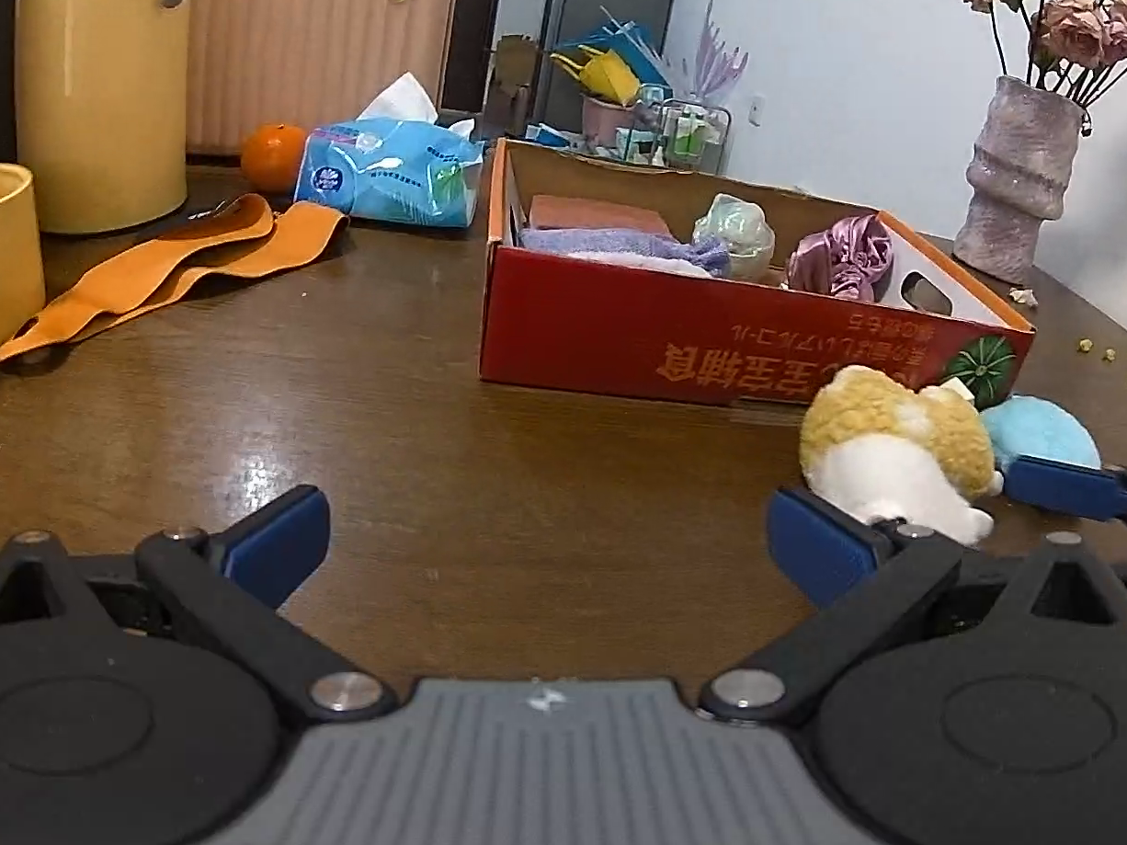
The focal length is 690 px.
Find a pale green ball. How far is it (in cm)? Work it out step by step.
Position in the image: (736, 233)
Edges: (696, 225), (773, 251)
Span in pixels = sqrt((773 - 696)^2 + (251 - 225)^2) = 81 px
Actual span: about 5.9 cm
Depth = focal length * actual span / span in pixels = 690 * 5.9 / 81 = 50.3 cm
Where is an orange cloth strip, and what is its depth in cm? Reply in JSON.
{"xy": [187, 268], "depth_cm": 35.9}
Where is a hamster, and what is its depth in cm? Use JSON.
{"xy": [892, 443], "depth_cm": 24.4}
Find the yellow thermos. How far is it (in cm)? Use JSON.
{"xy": [103, 29], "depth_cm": 33.9}
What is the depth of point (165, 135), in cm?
41.4
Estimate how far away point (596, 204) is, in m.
0.50
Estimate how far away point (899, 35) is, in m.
1.23
